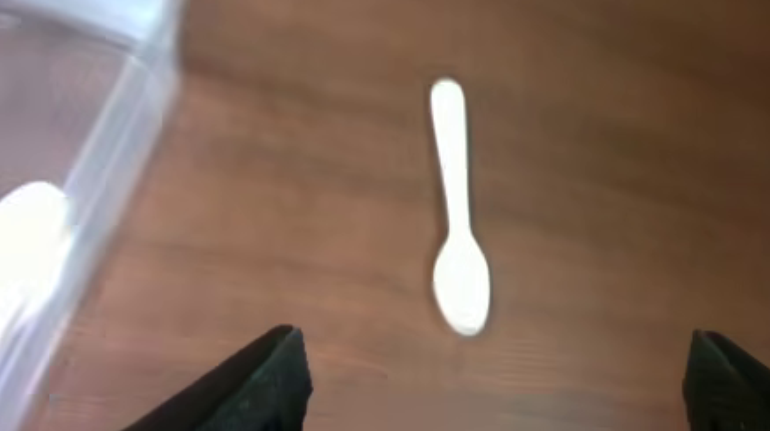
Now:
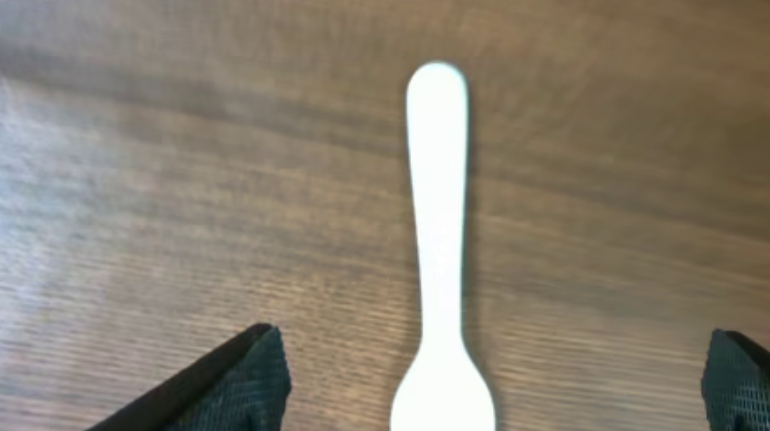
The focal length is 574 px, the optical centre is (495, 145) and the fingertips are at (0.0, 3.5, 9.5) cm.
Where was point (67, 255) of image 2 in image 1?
[234, 177]
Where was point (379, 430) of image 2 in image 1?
[425, 286]
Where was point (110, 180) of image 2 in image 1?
[255, 136]
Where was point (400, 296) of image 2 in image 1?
[432, 209]
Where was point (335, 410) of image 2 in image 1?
[398, 274]
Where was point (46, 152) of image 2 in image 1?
[216, 118]
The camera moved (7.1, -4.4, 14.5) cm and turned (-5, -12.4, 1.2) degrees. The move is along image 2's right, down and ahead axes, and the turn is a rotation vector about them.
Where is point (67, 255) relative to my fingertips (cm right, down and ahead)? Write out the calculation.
Same point in image 1: (234, 177)
Lens distortion: small
With the camera's turn undone = (234, 177) rotated by (5, 12.4, -1.2) degrees = (373, 130)
Disparity in x = 373 - 67 = 306 px
Pixels from centre = 373 - 495 = -122 px
Depth = (focal length × move right - pixels from centre × move ahead) / disparity = (574 × 7.1 - (-122) × 14.5) / 306 = (4075.4 - (-1769)) / 306 = 5844.4 / 306 = 19.1 cm
Right of the camera ≈ -14.4 cm
Down from the camera ≈ 3.7 cm
Offset = (right, down, depth) - fingertips = (-14.4, 3.7, 19.1) - (0.0, 3.5, 9.5) = (-14.4, 0.2, 9.6) cm
Would closing now pinch that exact spot? no
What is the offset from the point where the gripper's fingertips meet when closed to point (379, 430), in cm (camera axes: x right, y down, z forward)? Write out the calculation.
Same point in image 1: (425, 286)
Lens distortion: small
With the camera's turn undone = (425, 286) rotated by (5, 12.4, -1.2) degrees = (552, 234)
Disparity in y = 234 - 430 = -196 px
Pixels from centre = 234 - 145 = 89 px
Depth = (focal length × move down - pixels from centre × move ahead) / disparity = (574 × (-4.4) - 89 × 14.5) / (-196) = (-2525.6 - 1290.5) / (-196) = -3816.1 / (-196) = 19.5 cm
Right of the camera = (x - centre x) × depth / focal length = (379 - 495) × 19.5 / 574 = -3.9 cm
Down from the camera = (y - centre y) × depth / focal length = (430 - 145) × 19.5 / 574 = 9.7 cm
Offset = (right, down, depth) - fingertips = (-3.9, 9.7, 19.5) - (0.0, 3.5, 9.5) = (-3.9, 6.2, 10.0) cm
Would closing now pinch that exact spot? no
